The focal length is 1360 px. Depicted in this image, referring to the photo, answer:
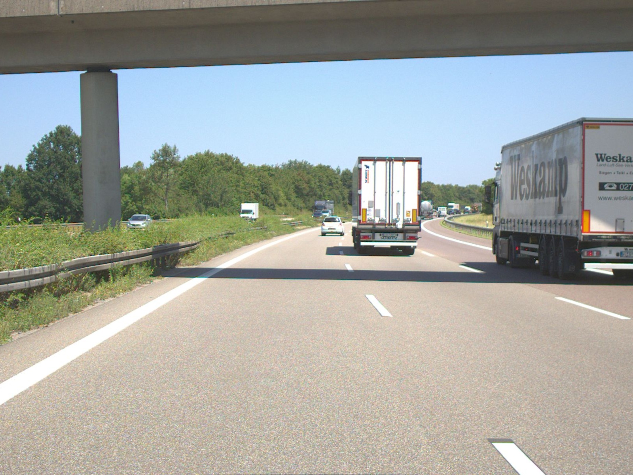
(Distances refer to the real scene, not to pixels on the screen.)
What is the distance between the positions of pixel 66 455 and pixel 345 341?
827 centimetres

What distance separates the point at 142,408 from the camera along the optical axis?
10783 millimetres

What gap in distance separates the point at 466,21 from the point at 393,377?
72.5 feet

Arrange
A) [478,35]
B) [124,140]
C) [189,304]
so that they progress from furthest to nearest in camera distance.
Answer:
1. [124,140]
2. [478,35]
3. [189,304]

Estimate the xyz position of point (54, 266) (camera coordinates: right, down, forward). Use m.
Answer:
(-4.17, 0.47, 21.54)

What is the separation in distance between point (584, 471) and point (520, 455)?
2.19ft

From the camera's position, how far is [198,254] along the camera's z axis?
143ft

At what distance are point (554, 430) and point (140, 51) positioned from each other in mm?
26567

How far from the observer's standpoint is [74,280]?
23.6 metres

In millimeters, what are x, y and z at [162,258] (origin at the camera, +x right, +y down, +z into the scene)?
(-4087, 551, 35820)

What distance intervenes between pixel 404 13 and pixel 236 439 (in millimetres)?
25450

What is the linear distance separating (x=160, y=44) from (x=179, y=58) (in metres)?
0.62

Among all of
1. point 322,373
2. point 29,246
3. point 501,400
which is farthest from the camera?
point 29,246

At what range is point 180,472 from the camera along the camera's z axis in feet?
26.6

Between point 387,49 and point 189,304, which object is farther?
point 387,49

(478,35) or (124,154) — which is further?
(124,154)

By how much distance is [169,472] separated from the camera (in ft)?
26.4

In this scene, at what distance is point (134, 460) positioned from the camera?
8.42 m

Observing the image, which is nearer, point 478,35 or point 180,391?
point 180,391

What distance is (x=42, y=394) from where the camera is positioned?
37.5 ft

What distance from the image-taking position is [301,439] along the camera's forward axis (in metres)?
9.32

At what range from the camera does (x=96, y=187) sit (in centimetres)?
3597

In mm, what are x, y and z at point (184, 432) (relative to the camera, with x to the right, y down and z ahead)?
(-933, 1371, 9578)
